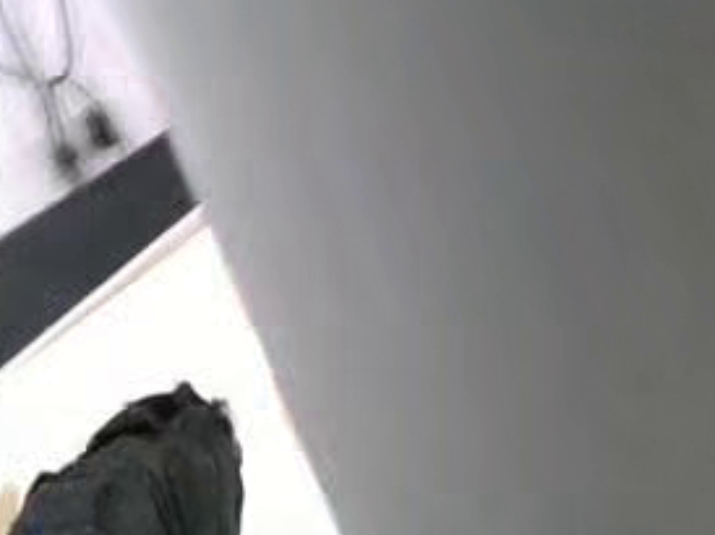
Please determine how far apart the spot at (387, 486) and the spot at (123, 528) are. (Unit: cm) 2.6 cm
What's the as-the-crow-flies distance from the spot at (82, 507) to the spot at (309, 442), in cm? 2.5 cm
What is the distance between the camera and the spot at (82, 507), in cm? 7.6 cm
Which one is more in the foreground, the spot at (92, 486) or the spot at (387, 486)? the spot at (387, 486)
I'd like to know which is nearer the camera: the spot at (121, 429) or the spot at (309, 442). the spot at (309, 442)
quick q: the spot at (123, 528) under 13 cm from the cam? yes
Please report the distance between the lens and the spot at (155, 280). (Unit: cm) 45.9 cm
